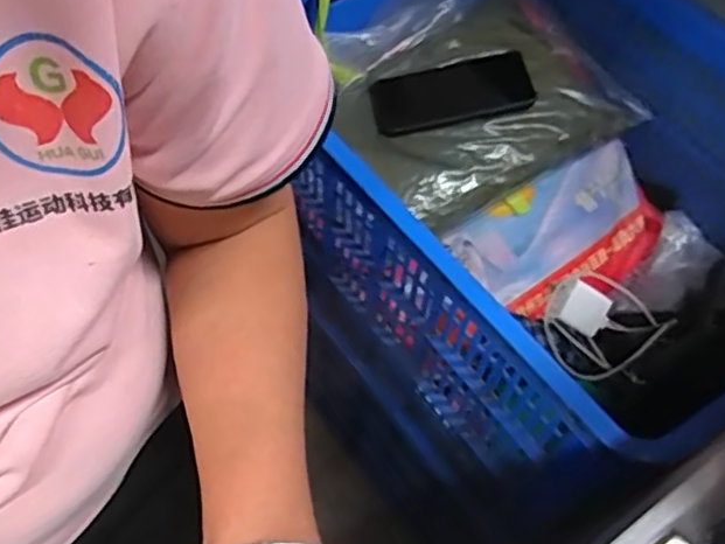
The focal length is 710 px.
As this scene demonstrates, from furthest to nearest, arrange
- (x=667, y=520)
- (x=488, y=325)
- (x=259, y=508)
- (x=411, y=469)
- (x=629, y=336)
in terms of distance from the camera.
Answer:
(x=411, y=469) → (x=629, y=336) → (x=488, y=325) → (x=667, y=520) → (x=259, y=508)

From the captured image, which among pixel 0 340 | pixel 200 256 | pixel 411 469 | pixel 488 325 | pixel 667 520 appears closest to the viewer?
pixel 0 340

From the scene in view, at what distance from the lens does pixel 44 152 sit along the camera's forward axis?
228 millimetres

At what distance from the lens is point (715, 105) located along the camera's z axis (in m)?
0.78

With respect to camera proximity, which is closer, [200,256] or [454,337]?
[200,256]

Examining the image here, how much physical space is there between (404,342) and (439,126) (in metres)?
0.24

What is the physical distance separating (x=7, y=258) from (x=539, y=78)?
2.258 ft

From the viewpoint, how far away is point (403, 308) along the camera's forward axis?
27.86 inches

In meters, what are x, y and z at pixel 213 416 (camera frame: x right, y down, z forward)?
(-0.072, 0.069, 0.328)

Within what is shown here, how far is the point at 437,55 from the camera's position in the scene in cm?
85.2

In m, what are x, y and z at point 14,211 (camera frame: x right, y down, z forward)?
(-0.118, -0.020, 0.234)

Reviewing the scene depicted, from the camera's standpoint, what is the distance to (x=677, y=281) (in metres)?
0.85

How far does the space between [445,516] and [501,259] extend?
12.44 inches

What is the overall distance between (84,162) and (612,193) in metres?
0.71

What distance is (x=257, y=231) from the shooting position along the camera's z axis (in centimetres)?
38.6

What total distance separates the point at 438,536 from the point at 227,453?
26.80 inches

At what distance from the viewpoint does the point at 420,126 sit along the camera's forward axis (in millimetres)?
820

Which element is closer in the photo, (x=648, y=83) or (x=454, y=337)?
(x=454, y=337)

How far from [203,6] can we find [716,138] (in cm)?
68.6

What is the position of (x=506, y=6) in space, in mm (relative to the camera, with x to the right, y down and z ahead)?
(156, -291, 861)

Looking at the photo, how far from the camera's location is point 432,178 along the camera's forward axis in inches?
30.59

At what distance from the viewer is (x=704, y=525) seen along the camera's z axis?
33.0 cm

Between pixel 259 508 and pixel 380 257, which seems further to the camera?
pixel 380 257
